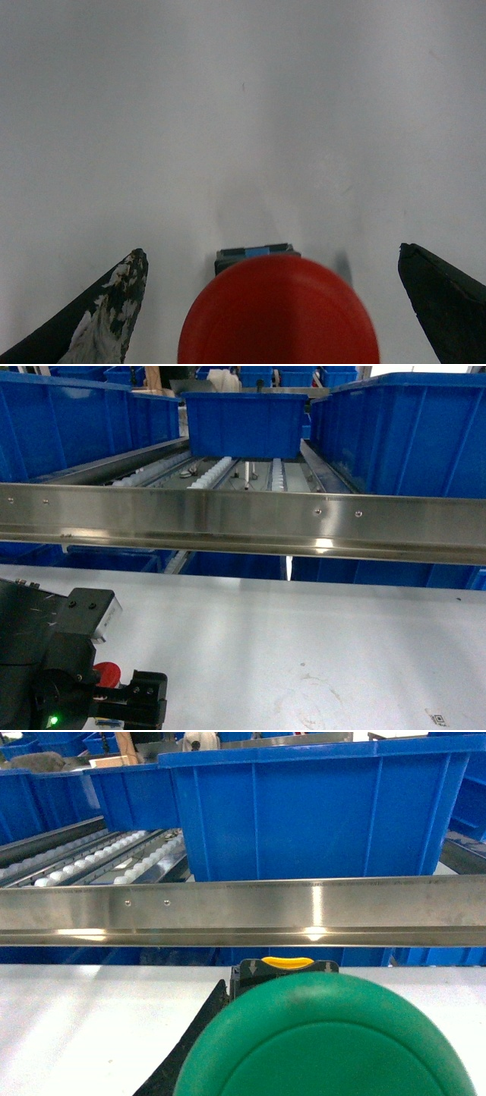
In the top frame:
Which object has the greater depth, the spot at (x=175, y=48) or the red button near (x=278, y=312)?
The spot at (x=175, y=48)
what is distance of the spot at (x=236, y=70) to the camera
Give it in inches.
5.6 inches
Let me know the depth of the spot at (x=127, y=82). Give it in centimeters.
14.1 centimeters
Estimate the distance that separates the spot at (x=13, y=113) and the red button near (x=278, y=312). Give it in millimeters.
145 millimeters
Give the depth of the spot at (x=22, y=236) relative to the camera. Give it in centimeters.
12.7 centimeters
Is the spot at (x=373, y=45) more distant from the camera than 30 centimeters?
No
